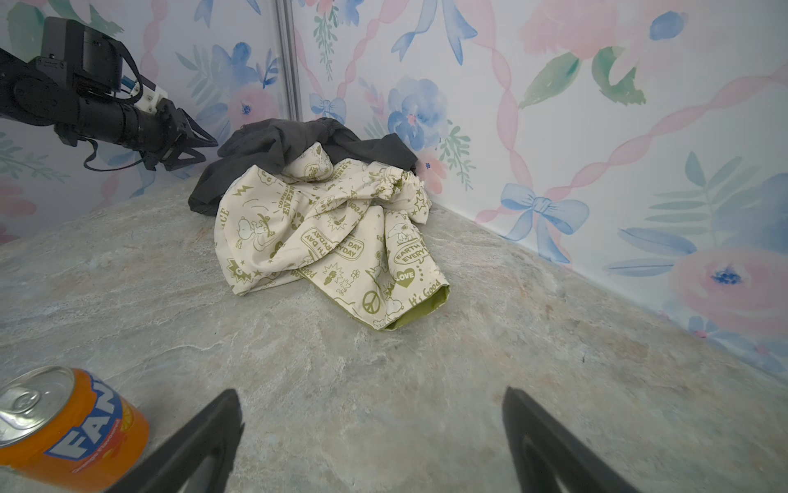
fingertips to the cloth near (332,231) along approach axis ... 33.8cm
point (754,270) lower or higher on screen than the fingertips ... higher
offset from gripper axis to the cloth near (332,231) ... left by 6.0cm; down by 9.1cm
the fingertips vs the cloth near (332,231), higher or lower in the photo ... lower
